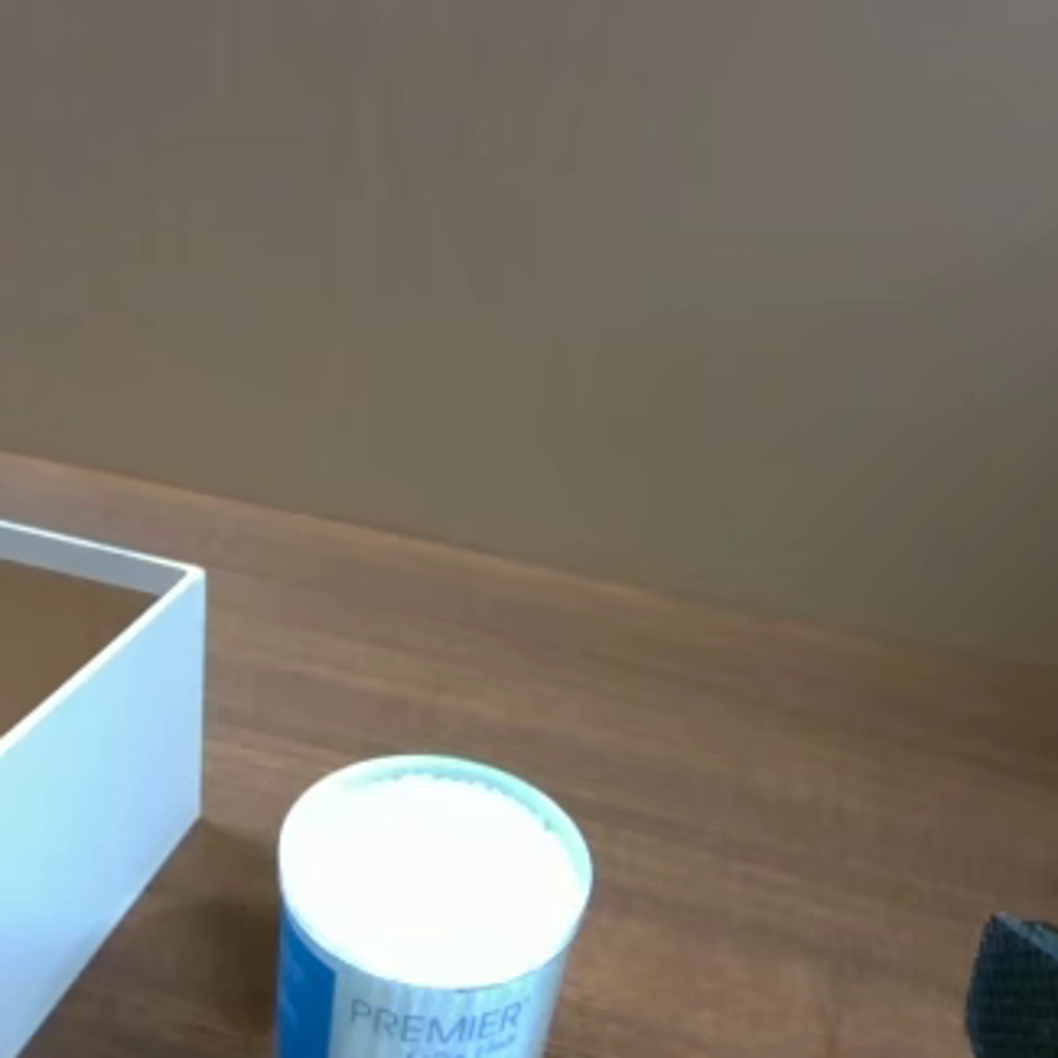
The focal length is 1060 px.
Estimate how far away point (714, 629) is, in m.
0.589
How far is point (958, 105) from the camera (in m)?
0.499
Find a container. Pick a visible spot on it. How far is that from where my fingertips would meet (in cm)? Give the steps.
Where the fingertips would meet: at (489, 964), depth: about 9.5 cm
Container: at (418, 981), depth: about 23.8 cm
Forward = object depth - fingertip depth = 23.8 - 9.5 = 14.3 cm
Right of the fingertips: about -1.6 cm
Down from the fingertips: about 5.7 cm
Total distance = sqrt(forward^2 + right^2 + down^2) = sqrt(14.3^2 + (-1.6)^2 + 5.7^2) = 15.5 cm
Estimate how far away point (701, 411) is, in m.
0.582
